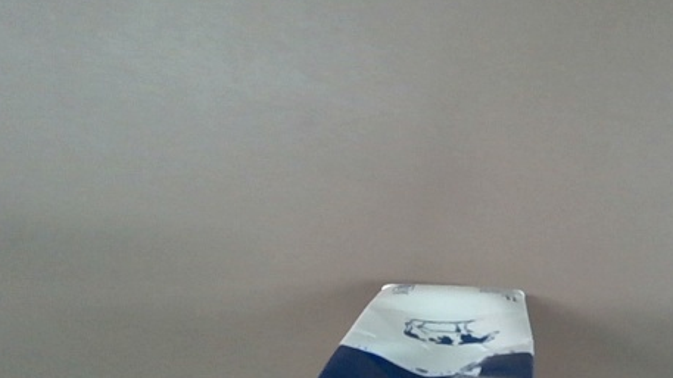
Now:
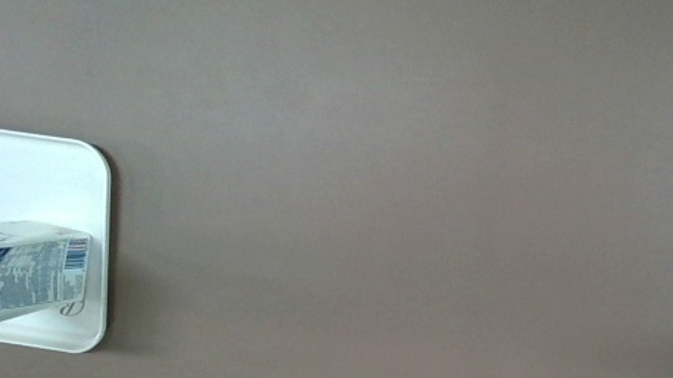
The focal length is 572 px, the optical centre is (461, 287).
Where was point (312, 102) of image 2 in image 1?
[131, 8]
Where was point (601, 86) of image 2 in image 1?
[638, 12]
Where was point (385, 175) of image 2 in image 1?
[255, 147]
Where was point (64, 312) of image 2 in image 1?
out of view
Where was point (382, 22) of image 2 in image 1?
out of view
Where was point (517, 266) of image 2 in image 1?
hidden
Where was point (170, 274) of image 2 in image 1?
out of view
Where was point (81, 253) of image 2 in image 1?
out of view
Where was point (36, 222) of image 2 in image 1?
out of view
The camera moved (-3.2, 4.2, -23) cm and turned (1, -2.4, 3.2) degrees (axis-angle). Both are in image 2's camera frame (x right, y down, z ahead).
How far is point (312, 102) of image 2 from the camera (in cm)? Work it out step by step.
In image 1: (131, 8)
Lens distortion: small
Without the rotation = (131, 8) rotated by (-1, 2.4, -3.2) degrees = (150, 44)
Parallax in x = 150 - 312 = -162 px
Pixels from centre = 150 - 461 = -311 px
Depth = (focal length * move right - pixels from centre * move ahead) / parallax = (572 * (-3.2) - (-311) * (-23)) / (-162) = (-1830.4 - 7153) / (-162) = -8983.4 / (-162) = 55.5 cm
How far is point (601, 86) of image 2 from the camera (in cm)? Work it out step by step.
In image 1: (638, 12)
Lens distortion: small
Without the rotation = (638, 12) rotated by (-1, 2.4, -3.2) degrees = (647, 10)
Parallax in y = 10 - 86 = -76 px
Pixels from centre = 10 - 287 = -277 px
Depth = (focal length * move down - pixels from centre * move ahead) / parallax = (572 * 4.2 - (-277) * (-23)) / (-76) = (2402.4 - 6371) / (-76) = -3968.6 / (-76) = 52.2 cm
